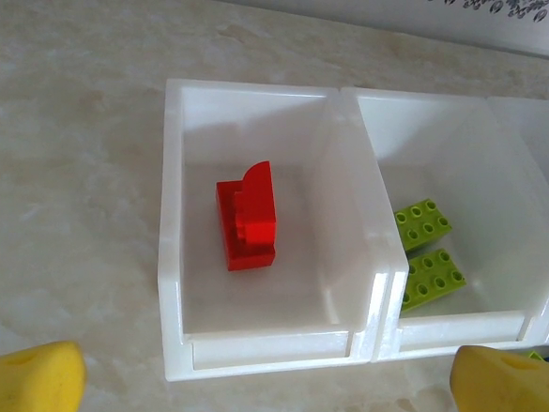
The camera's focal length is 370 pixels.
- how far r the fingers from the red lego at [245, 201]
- 14.9cm.
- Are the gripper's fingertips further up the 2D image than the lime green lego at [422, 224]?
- No.
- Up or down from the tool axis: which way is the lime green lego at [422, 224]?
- Down.
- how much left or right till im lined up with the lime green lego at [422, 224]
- 12.0cm right.
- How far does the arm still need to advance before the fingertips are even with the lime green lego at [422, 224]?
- 18.8cm.
